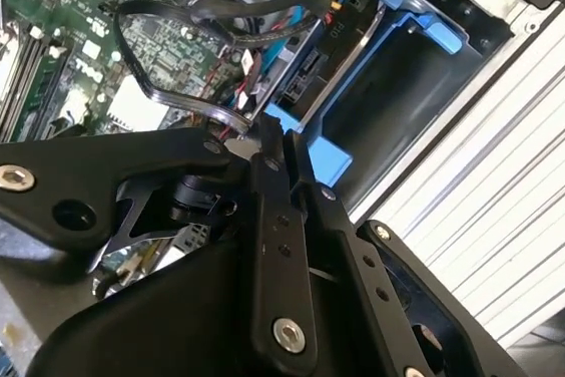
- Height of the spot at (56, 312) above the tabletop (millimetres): 294
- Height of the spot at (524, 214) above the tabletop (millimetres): 0
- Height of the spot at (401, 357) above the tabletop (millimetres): 287
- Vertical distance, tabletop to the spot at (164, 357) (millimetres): 298
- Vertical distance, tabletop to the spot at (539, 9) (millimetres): 165
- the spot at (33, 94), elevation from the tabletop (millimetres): 36
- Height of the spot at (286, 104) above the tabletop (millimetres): 147
